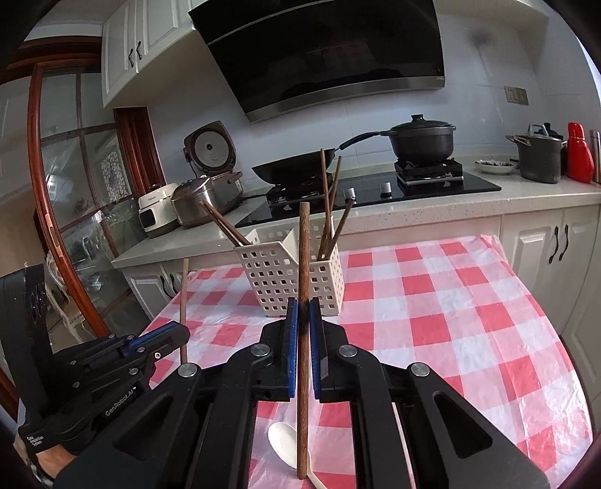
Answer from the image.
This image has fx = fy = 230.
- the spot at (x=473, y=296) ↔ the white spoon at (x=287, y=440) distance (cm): 35
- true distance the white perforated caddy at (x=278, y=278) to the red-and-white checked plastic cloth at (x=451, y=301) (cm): 29
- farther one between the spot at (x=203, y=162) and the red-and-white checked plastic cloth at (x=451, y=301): spot at (x=203, y=162)
